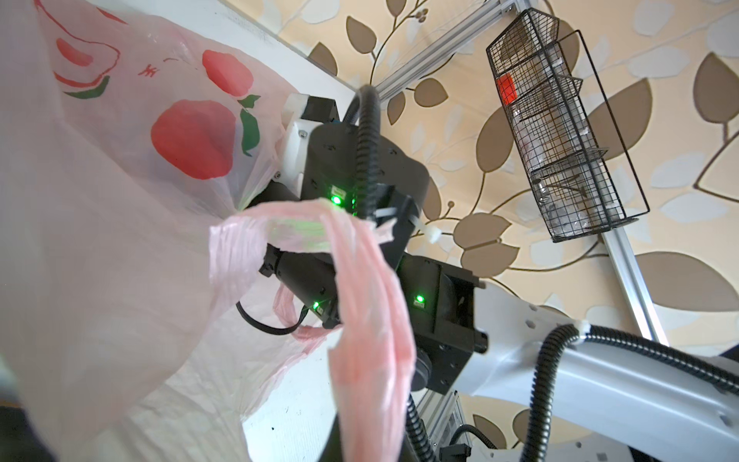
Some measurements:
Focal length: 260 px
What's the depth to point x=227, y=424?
25.4 centimeters.
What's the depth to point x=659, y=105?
46.2 centimeters.
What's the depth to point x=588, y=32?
50.9 centimeters.
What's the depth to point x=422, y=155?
71.9 centimeters.
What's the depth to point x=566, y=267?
54.8 centimeters.
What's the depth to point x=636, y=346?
15.8 centimeters.
